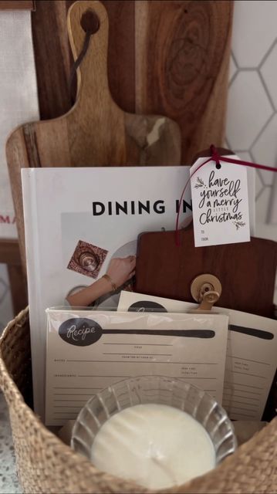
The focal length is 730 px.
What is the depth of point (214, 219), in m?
0.631
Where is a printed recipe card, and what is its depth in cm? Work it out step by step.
Location: (127, 353)
Edges: (47, 364), (226, 340)
Apparent size = √((226 - 47)² + (364 - 340)²) = 181 px
True size ≈ 15.4 cm
Distance = focal length × true size / apparent size = 730 × 15.4 / 181 = 62.1 cm
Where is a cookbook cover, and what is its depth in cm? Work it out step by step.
Location: (89, 236)
Edges: (35, 410), (142, 167)
Apparent size = √((142 - 35)² + (410 - 167)²) = 266 px
True size ≈ 23.1 cm
Distance = focal length × true size / apparent size = 730 × 23.1 / 266 = 63.4 cm
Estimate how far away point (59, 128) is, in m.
0.670
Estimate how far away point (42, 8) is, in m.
0.660
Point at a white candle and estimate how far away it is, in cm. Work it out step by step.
Location: (153, 447)
Edges: (94, 442), (213, 450)
Apparent size = √((213 - 94)² + (450 - 442)²) = 119 px
True size ≈ 8.8 cm
Distance = focal length × true size / apparent size = 730 × 8.8 / 119 = 54.0 cm
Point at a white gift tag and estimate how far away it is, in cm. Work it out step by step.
Location: (219, 203)
Edges: (214, 161), (222, 243)
Apparent size = √((222 - 214)² + (243 - 161)²) = 82 px
True size ≈ 7.2 cm
Distance = focal length × true size / apparent size = 730 × 7.2 / 82 = 64.1 cm
